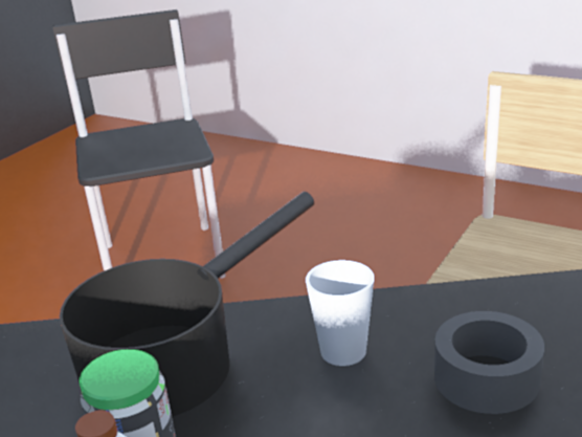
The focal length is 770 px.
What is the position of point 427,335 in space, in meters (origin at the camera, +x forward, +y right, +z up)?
(0.880, 0.157, -0.135)

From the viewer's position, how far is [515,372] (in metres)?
0.740

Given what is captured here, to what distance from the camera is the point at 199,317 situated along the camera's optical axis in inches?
35.75

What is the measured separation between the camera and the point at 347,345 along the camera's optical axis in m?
0.828

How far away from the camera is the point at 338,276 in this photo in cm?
85.6

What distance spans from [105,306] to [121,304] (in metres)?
0.021

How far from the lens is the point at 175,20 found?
270.0cm

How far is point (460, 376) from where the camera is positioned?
0.756 m

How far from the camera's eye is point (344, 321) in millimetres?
808

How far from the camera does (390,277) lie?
8.781 ft

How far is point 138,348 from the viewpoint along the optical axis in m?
0.743

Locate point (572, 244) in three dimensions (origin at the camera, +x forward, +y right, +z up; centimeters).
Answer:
(190.0, 69.6, -6.5)

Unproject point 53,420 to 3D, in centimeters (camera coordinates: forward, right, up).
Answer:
(80.2, -24.7, -21.0)

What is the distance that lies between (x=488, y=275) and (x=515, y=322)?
102.2 cm

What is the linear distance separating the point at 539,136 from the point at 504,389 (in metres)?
1.267
